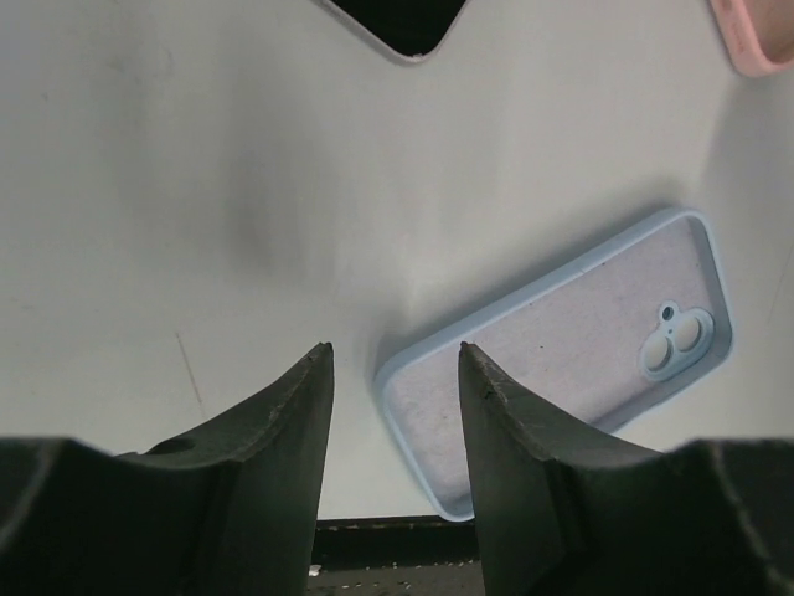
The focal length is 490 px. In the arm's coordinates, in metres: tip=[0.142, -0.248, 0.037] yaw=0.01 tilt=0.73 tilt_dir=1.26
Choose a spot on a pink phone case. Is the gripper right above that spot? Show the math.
Pink phone case: at (757, 27)
Spot straight below the gripper: (373, 333)
Offset right in the image ≈ 0.155 m
Offset up in the image ≈ 0.114 m
Image right, in the arm's axes = (cos(yaw), sin(yaw)) = (cos(0.01), sin(0.01)) = (1.000, 0.010)
Image up, in the arm's axes = (-sin(yaw), cos(yaw)) = (-0.010, 1.000)
Move = offset right × image right + offset up × image up = 0.155 × (1.000, 0.010) + 0.114 × (-0.010, 1.000) = (0.154, 0.116) m
Target = tip + move = (0.142, -0.248) + (0.154, 0.116) = (0.296, -0.132) m
Distance to move = √(0.154² + 0.116²) = 0.193 m
Lined up (within 0.02 m)? 0.193 ≥ 0.02, so no
